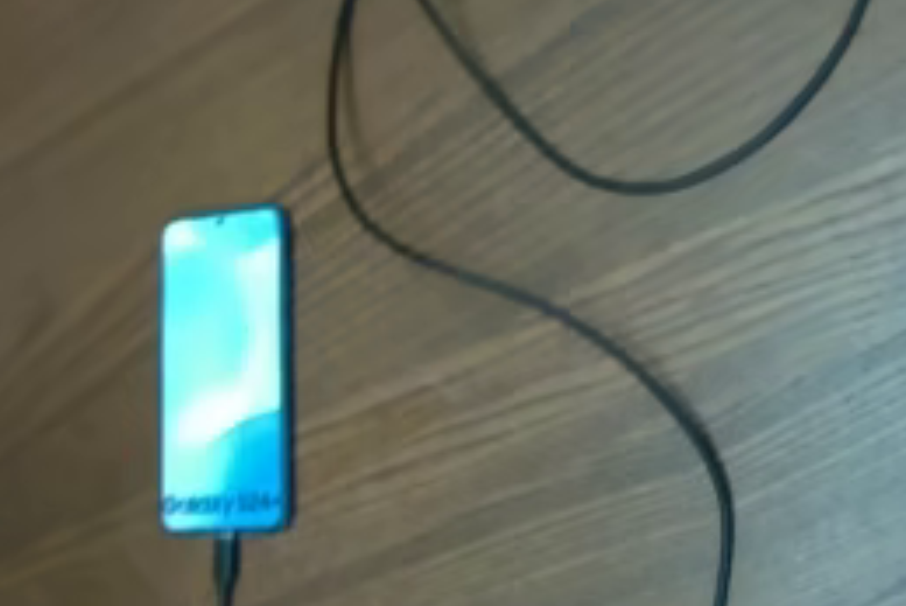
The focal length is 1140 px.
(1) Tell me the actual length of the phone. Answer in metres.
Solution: approximately 0.157 m
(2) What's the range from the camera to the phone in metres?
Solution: approximately 0.563 m
